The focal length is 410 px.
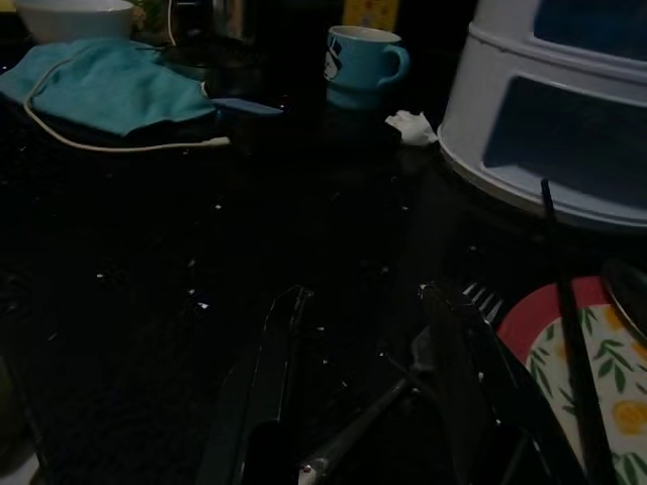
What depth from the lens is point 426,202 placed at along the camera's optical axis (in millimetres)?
365

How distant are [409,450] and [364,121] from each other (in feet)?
1.241

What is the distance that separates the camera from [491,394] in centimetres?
6.9

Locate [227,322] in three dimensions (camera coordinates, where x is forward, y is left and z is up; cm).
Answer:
(22.2, 5.4, -4.4)

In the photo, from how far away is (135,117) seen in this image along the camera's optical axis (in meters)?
0.395

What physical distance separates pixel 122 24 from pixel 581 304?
1.943ft

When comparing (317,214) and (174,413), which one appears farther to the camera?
(317,214)

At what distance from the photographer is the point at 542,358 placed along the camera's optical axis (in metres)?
0.205

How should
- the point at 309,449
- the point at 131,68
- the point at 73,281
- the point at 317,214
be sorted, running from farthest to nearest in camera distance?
the point at 131,68
the point at 317,214
the point at 73,281
the point at 309,449

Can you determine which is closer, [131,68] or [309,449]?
[309,449]

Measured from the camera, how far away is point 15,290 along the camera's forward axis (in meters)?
0.221

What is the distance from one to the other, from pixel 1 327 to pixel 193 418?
11.1 centimetres

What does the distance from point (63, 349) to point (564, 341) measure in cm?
25.0

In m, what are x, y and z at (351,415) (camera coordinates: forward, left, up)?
(0.183, -0.011, -0.078)

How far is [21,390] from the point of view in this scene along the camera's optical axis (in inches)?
6.86

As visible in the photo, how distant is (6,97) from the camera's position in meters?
0.414

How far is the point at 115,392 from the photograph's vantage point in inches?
7.08

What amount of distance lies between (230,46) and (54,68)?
7.91 inches

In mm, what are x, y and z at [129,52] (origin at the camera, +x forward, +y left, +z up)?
(478, 231, 222)

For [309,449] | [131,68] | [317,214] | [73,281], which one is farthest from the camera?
[131,68]

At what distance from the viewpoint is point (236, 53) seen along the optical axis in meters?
0.513

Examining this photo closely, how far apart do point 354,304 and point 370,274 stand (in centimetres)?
3.4

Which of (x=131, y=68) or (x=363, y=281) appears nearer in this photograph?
(x=363, y=281)
